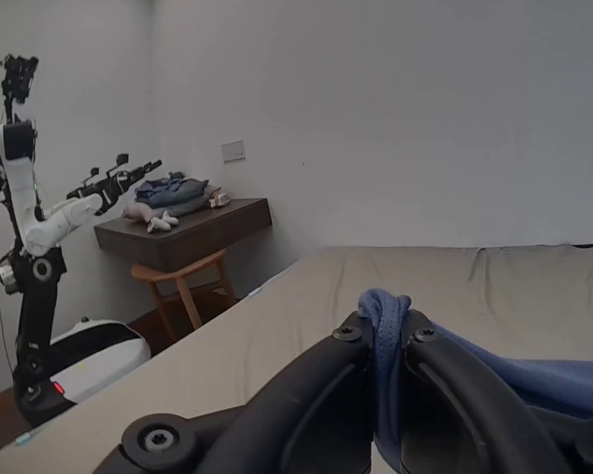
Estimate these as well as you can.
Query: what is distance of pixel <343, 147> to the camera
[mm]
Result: 1153 mm
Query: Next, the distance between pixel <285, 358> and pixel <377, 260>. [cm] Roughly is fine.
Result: 54 cm
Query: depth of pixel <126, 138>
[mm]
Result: 1765 mm
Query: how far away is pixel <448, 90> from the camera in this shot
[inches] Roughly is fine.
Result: 33 in
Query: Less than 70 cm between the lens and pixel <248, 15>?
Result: no
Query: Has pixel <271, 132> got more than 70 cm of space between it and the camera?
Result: yes
